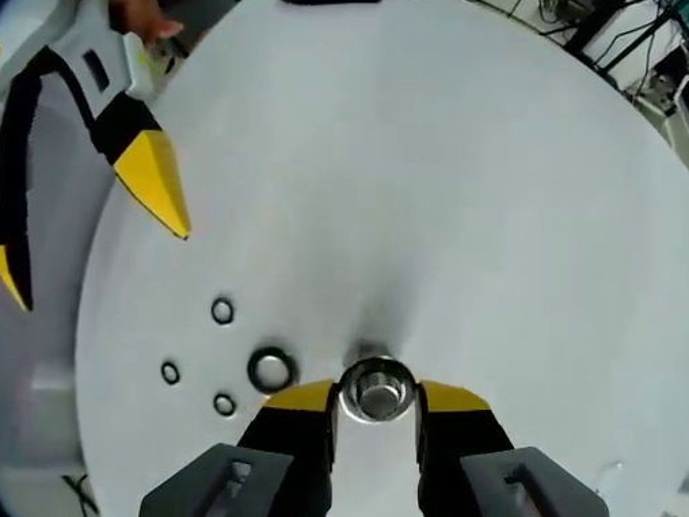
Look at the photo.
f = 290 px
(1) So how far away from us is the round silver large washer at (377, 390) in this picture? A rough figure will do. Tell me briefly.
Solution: About 11 cm from the camera.
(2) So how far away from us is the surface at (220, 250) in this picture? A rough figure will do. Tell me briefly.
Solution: About 18 cm from the camera.
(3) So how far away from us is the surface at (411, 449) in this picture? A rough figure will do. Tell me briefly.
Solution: About 16 cm from the camera.
